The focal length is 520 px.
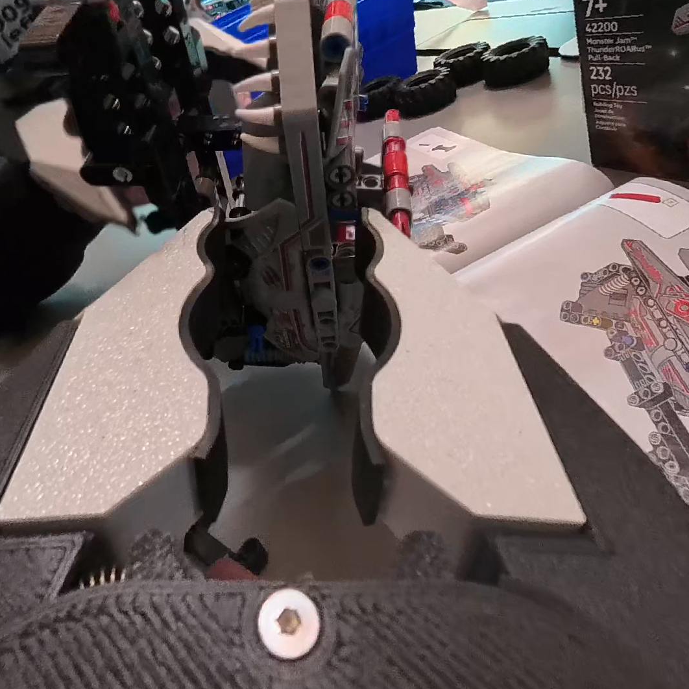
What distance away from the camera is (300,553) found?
0.196 m

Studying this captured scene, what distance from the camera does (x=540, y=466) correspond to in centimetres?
7.5

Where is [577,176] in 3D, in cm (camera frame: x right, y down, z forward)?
(12.4, -9.4, 28.6)

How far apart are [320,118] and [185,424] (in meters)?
0.075

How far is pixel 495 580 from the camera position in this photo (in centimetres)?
6.9

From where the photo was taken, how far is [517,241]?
26.5 cm

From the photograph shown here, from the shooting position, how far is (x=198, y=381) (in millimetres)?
80

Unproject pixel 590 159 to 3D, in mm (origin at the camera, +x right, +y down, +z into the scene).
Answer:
(147, -115, 319)

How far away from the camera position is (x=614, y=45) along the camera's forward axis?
251mm

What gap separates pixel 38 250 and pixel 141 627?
352mm

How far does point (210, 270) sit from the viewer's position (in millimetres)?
106

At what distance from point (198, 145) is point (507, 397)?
0.120 metres

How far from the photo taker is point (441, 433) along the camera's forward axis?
7.7cm

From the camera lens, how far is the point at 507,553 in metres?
0.066

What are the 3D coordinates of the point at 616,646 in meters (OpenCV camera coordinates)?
(0.026, 0.028, 0.060)

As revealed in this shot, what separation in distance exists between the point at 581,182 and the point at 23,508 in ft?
0.969
